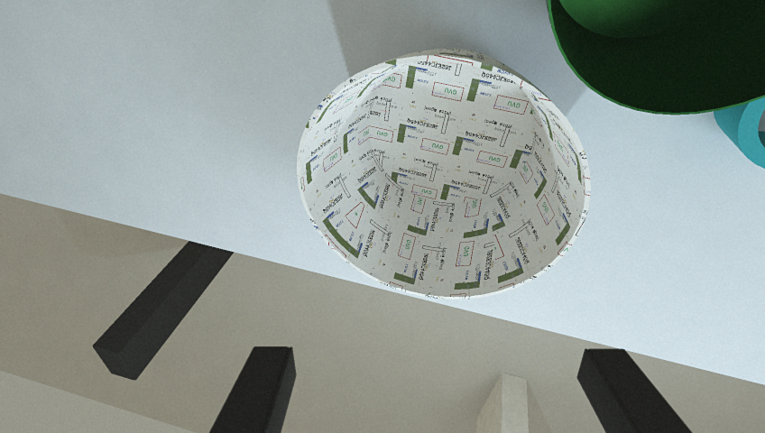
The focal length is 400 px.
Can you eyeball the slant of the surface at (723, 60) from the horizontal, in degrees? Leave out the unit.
86
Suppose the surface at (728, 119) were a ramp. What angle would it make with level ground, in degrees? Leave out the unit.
90
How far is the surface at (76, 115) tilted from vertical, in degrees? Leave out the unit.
90
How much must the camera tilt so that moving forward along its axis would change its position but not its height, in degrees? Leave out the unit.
49
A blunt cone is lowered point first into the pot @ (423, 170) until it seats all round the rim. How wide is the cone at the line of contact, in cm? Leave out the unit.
22.5
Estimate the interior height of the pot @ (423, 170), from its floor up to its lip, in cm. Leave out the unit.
11.7
